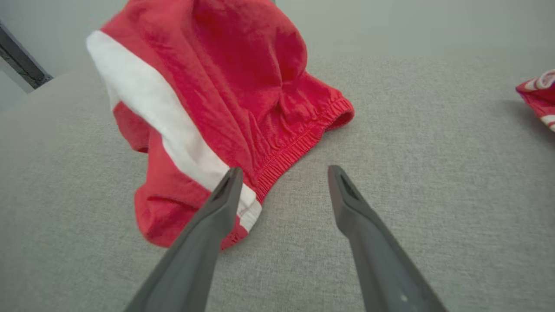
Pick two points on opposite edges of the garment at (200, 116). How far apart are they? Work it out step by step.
Actual size ≈ 16.8 cm
Opposite edges: (125, 138), (323, 82)
Size in pixels = √((323 − 125)² + (138 − 82)²) = 206 px
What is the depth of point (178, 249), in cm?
6.4
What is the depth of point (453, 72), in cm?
25.4
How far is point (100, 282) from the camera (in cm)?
15.5
